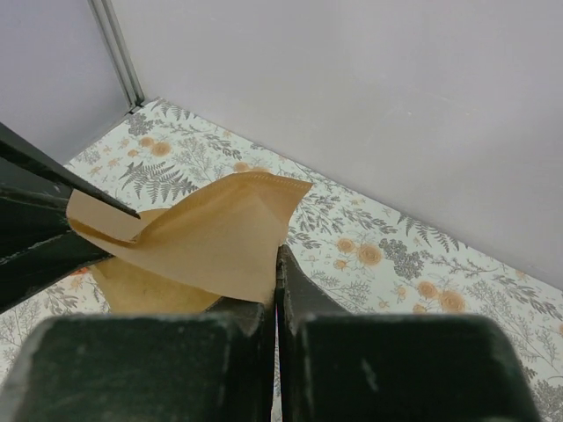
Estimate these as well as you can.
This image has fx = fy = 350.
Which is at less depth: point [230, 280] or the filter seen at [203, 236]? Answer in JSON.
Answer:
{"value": "point [230, 280]"}
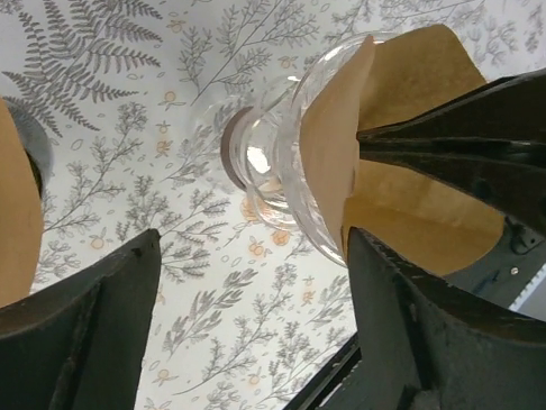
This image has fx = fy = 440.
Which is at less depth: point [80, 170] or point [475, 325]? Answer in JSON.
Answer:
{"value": "point [475, 325]"}
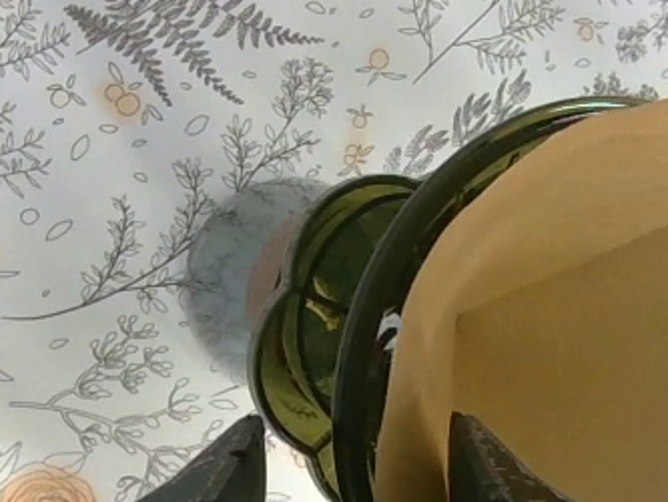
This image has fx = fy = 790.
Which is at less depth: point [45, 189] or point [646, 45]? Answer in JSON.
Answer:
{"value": "point [45, 189]"}
